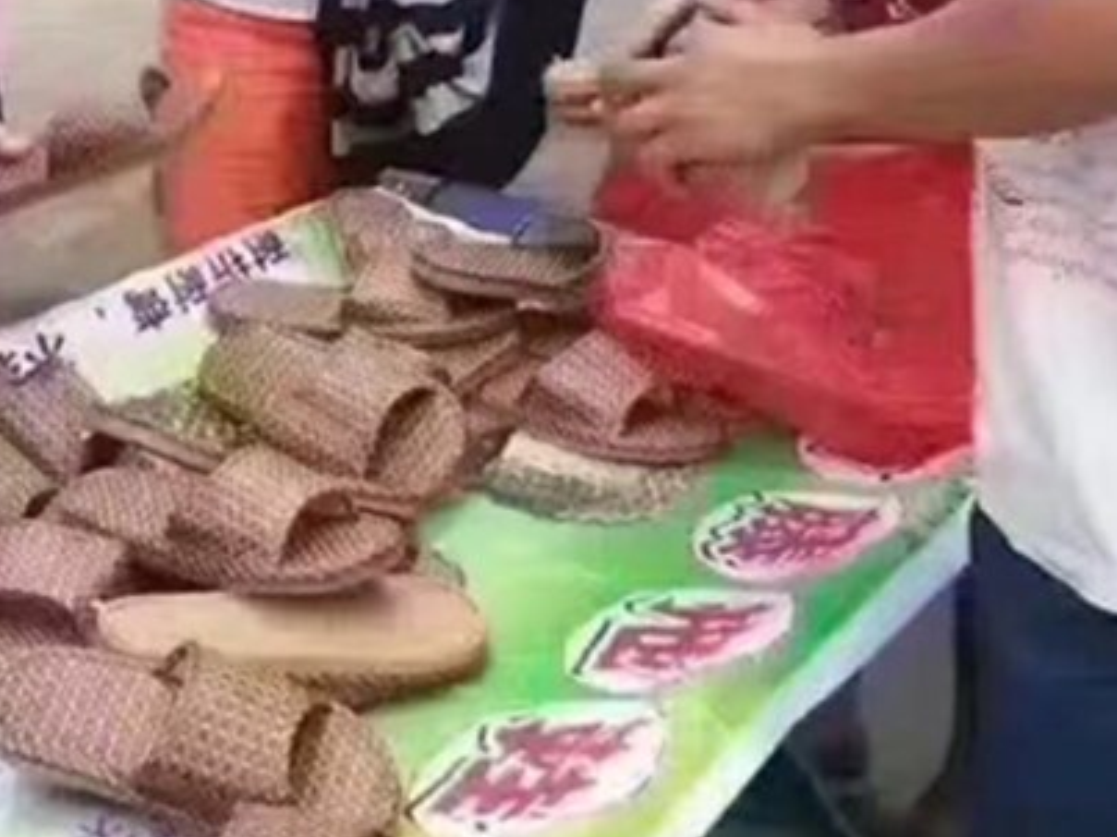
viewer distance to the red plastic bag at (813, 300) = 324 centimetres
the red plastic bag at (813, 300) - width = 26 centimetres
